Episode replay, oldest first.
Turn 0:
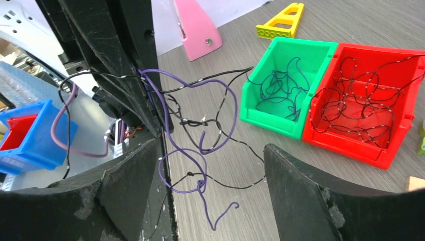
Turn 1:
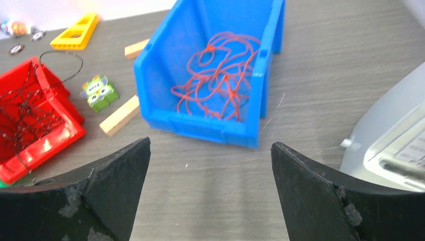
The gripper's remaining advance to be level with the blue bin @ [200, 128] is 7.9 cm.
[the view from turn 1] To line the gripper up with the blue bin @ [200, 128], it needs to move 1.3 cm to the left.
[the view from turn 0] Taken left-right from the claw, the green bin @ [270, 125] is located 10.4 cm to the right.
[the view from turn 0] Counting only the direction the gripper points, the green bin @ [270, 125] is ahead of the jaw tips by 15.9 cm.
